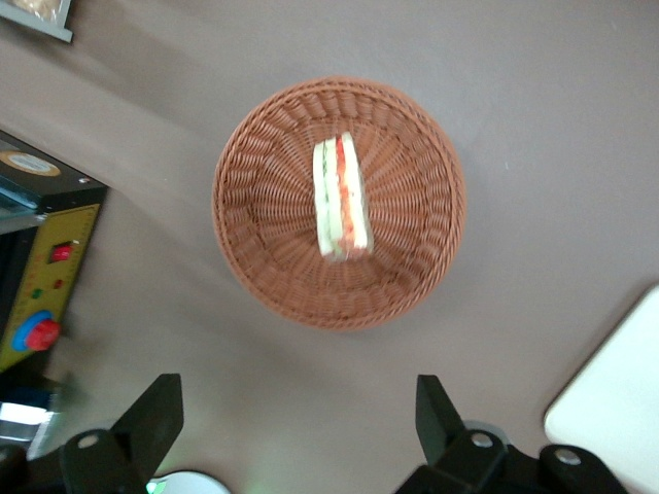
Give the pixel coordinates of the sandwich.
(342,196)
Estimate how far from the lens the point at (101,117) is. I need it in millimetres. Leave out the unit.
509
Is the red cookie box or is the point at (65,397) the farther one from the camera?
red cookie box not found
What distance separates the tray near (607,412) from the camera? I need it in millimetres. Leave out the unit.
551
